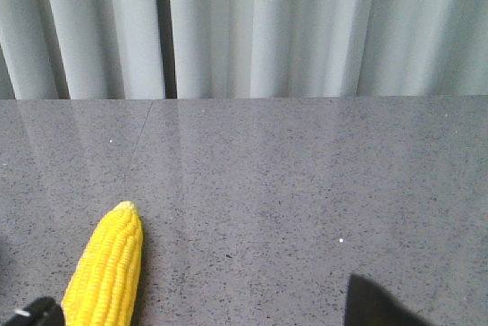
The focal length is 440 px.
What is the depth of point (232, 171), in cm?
51.2
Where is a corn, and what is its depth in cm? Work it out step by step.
Location: (97, 304)
Endpoints: (69, 285), (134, 298)
Size in pixels = sqrt((134 - 69)^2 + (298 - 285)^2) = 66 px
Actual size ≈ 4.8 cm
Depth = focal length * actual size / size in pixels = 440 * 4.8 / 66 = 32.0 cm
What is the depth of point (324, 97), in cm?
67.5
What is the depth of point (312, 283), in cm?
36.7
